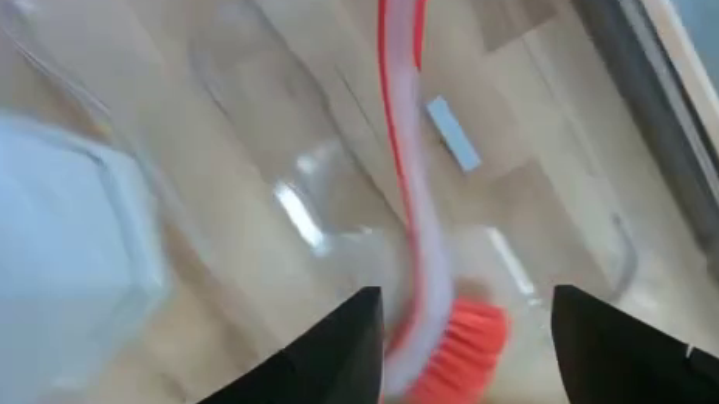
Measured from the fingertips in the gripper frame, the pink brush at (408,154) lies 0.9 inches to the left, 0.1 inches up and 5.9 inches forward.
